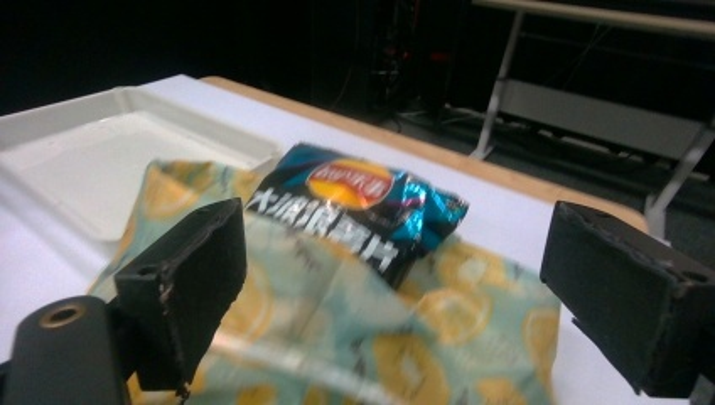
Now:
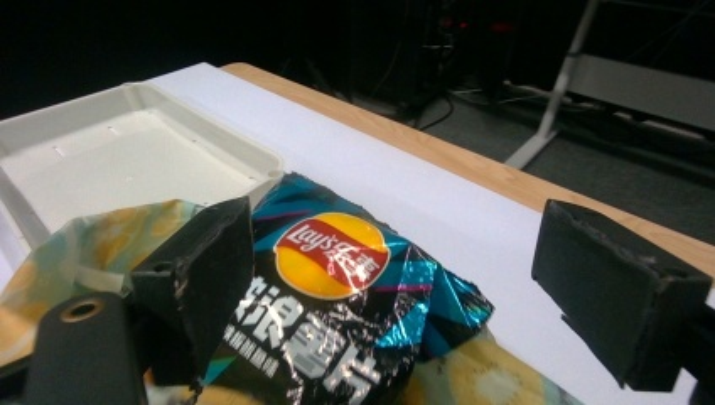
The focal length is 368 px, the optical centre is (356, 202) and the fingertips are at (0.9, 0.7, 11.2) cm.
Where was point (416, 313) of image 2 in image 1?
[416, 216]
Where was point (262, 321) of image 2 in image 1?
[310, 221]
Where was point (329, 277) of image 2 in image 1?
[352, 195]
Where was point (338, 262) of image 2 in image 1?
[357, 186]
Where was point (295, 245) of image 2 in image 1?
[323, 178]
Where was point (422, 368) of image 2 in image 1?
[419, 265]
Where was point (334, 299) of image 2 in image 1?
[359, 207]
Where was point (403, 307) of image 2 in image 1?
[407, 212]
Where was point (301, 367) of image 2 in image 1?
[343, 247]
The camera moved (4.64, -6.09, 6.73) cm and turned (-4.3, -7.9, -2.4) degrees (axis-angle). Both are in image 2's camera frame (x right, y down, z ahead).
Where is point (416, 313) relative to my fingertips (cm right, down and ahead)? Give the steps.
In image 1: (416, 216)
Lens distortion: small
Corrected for the turn = (416, 216) rotated by (4.3, 7.9, 2.4) degrees = (470, 192)
Disparity in y = 192 - 313 = -121 px
Pixels from centre = 192 - 202 = -10 px
Depth = (focal length × move down - pixels from centre × move ahead) / disparity = (368 × (-6.09) - (-10) × 6.73) / (-121) = (-2241.12 - (-67.3)) / (-121) = -2173.82 / (-121) = 18.0 cm
Right of the camera = (x - centre x) × depth / focal length = (416 - 356) × 18.0 / 368 = 2.9 cm
Down from the camera = (y - centre y) × depth / focal length = (313 - 202) × 18.0 / 368 = 5.4 cm
Offset = (right, down, depth) - fingertips = (2.9, 5.4, 18.0) - (0.9, 0.7, 11.2) = (2.0, 4.7, 6.8) cm
Is that point where the fingertips would close? no
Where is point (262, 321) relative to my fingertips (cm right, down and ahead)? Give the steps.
In image 1: (310, 221)
Lens distortion: small
Corrected for the turn = (310, 221) rotated by (4.3, 7.9, 2.4) degrees = (361, 192)
Disparity in y = 192 - 321 = -129 px
Pixels from centre = 192 - 202 = -10 px
Depth = (focal length × move down - pixels from centre × move ahead) / disparity = (368 × (-6.09) - (-10) × 6.73) / (-129) = (-2241.12 - (-67.3)) / (-129) = -2173.82 / (-129) = 16.9 cm
Right of the camera = (x - centre x) × depth / focal length = (262 - 356) × 16.9 / 368 = -4.3 cm
Down from the camera = (y - centre y) × depth / focal length = (321 - 202) × 16.9 / 368 = 5.5 cm
Offset = (right, down, depth) - fingertips = (-4.3, 5.5, 16.9) - (0.9, 0.7, 11.2) = (-5.2, 4.8, 5.7) cm
Is that point where the fingertips would close? no
